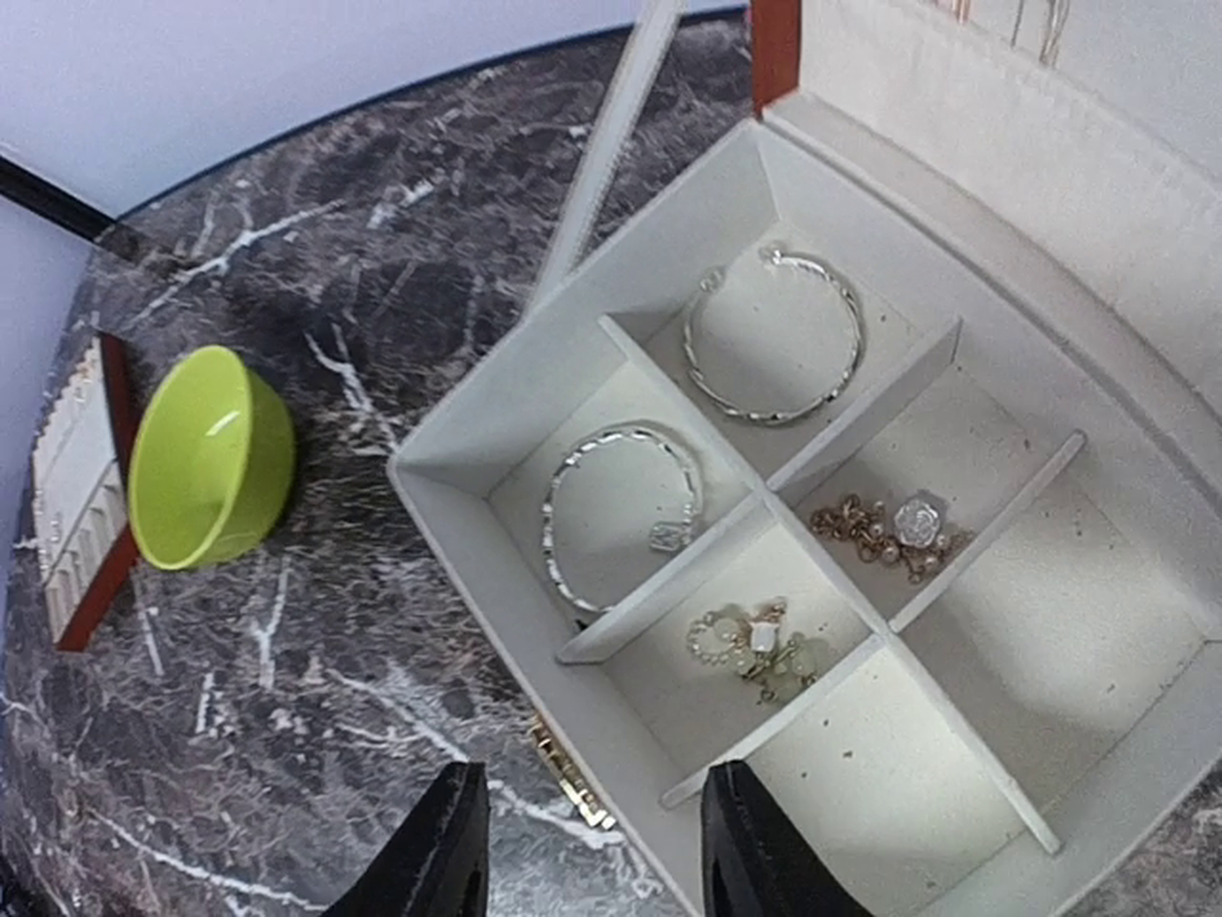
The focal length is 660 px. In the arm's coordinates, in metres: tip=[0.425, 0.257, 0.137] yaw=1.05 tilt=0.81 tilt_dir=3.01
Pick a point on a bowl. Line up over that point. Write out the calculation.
Bowl: at (210, 482)
Where the gripper would land: (734, 713)
Gap right in the image ≈ -0.277 m
Gap up in the image ≈ 0.104 m
Image right, in the arm's axes = (cos(yaw), sin(yaw)) = (cos(1.05), sin(1.05)) = (0.498, 0.867)
Image up, in the arm's axes = (-sin(yaw), cos(yaw)) = (-0.867, 0.498)
Move = gap right × image right + gap up × image up = -0.277 × (0.498, 0.867) + 0.104 × (-0.867, 0.498) = (-0.228, -0.188) m
Target = tip + move = (0.425, 0.257) + (-0.228, -0.188) = (0.197, 0.069) m
Length of the move = √((-0.228)² + (-0.188)²) = 0.296 m
Lined up to begin with (within 0.02 m)? 0.296 ≥ 0.02, so no
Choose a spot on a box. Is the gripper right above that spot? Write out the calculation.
Box: at (1007, 715)
Where the gripper would land: (734, 713)
Gap right in the image ≈ 0.090 m
Gap up in the image ≈ -0.007 m
Image right, in the arm's axes = (cos(yaw), sin(yaw)) = (cos(1.05), sin(1.05)) = (0.498, 0.867)
Image up, in the arm's axes = (-sin(yaw), cos(yaw)) = (-0.867, 0.498)
Move = gap right × image right + gap up × image up = 0.090 × (0.498, 0.867) + (-0.007) × (-0.867, 0.498) = (0.051, 0.075) m
Target = tip + move = (0.425, 0.257) + (0.051, 0.075) = (0.476, 0.332) m
Length of the move = √(0.051² + 0.075²) = 0.091 m
Lined up (within 0.02 m)? 0.091 ≥ 0.02, so no
